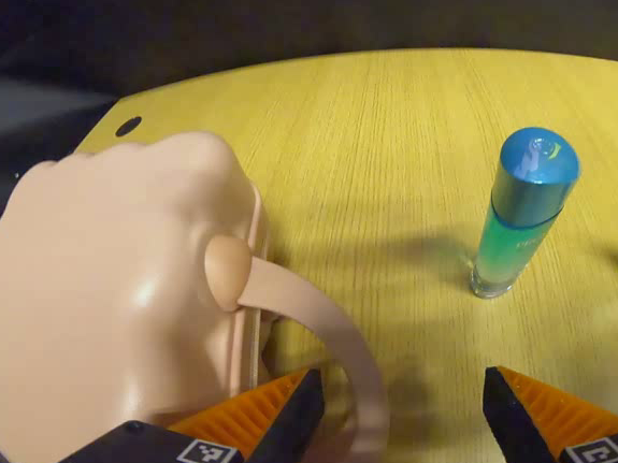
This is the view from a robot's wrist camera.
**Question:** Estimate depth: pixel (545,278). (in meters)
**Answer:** 0.200 meters

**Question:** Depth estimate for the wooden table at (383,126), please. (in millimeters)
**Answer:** 339 millimeters

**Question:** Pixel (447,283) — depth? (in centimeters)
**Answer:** 22.3 centimeters

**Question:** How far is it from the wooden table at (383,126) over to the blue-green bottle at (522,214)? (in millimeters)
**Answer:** 250 millimeters

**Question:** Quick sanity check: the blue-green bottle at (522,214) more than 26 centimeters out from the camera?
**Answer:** no

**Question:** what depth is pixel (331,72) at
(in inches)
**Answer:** 17.2 inches

